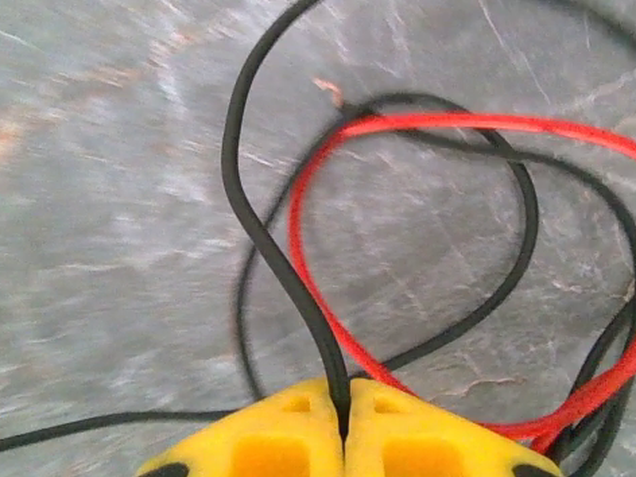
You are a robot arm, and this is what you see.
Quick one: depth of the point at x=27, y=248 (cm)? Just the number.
17.0
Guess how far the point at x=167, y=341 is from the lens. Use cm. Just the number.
15.9
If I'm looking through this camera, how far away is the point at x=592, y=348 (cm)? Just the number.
13.2
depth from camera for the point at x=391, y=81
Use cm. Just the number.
14.3
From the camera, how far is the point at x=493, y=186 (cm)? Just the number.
13.7
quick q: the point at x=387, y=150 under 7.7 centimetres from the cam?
Nope
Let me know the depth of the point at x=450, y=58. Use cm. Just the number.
13.9
